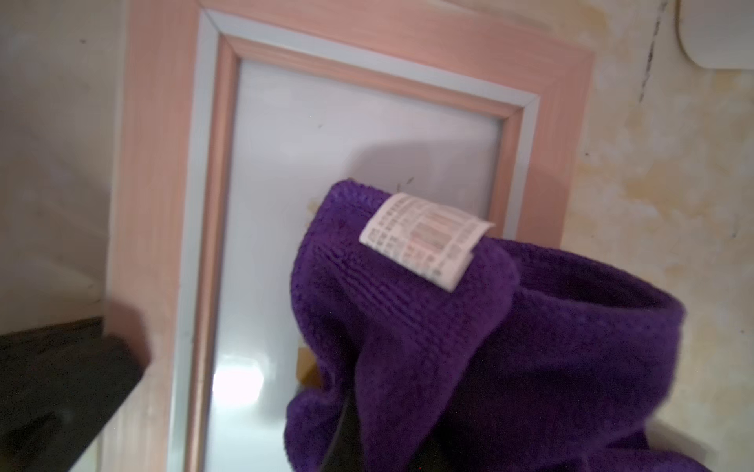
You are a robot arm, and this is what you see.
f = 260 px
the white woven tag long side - 0.025 m.
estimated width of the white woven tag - 0.017 m.
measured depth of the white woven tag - 0.063 m.
